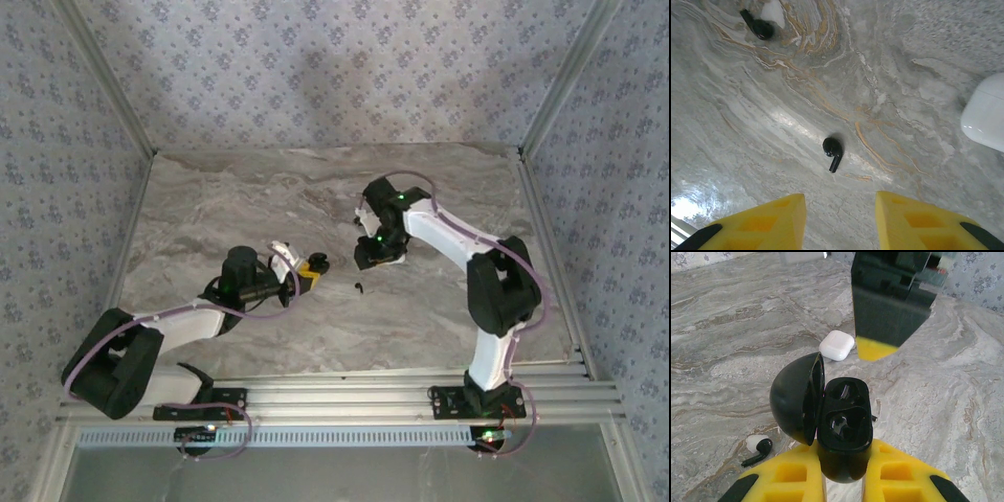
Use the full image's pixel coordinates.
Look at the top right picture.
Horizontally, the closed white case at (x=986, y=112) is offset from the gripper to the right.
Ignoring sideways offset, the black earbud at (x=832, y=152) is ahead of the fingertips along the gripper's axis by 7.1 cm.
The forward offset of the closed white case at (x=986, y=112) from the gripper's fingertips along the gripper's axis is 3.9 cm.
